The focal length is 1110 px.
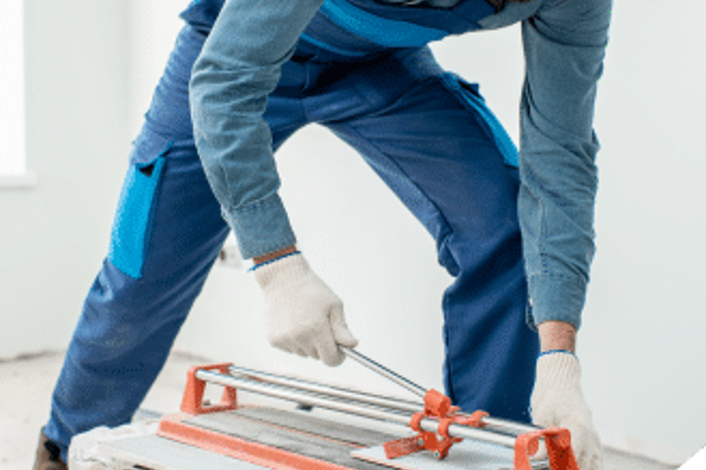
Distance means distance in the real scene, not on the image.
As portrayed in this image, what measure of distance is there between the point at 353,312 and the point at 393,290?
0.15 metres

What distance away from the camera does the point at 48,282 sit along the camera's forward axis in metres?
3.23

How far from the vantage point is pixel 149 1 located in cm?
320

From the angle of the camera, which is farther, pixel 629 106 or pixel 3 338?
pixel 3 338

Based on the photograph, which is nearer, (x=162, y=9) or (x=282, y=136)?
(x=282, y=136)

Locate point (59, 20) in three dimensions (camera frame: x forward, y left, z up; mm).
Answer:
(3157, 850, 620)

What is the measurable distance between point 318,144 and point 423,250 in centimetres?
44

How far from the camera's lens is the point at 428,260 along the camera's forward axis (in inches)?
96.1

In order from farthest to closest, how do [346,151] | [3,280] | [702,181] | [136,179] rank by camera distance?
[3,280] → [346,151] → [702,181] → [136,179]

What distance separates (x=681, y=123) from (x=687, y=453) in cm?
58

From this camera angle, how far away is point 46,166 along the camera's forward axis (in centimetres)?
319

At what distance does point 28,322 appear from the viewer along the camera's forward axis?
3.19 meters

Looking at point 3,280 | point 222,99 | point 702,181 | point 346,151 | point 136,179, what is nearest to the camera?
point 222,99

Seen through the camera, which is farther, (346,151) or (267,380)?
(346,151)

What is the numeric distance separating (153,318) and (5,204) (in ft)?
5.33

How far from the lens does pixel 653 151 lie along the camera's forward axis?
80.0 inches

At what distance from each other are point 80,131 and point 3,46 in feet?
1.10

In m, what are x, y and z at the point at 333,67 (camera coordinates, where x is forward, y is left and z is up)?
(1.58, 0.03, 0.24)

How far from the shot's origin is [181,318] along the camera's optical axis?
1706mm

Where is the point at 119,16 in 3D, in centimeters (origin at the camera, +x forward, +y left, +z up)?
(328, 70, 66)

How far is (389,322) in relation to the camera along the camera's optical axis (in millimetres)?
2546

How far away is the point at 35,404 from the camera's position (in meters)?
2.64

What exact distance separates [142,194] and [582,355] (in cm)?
98
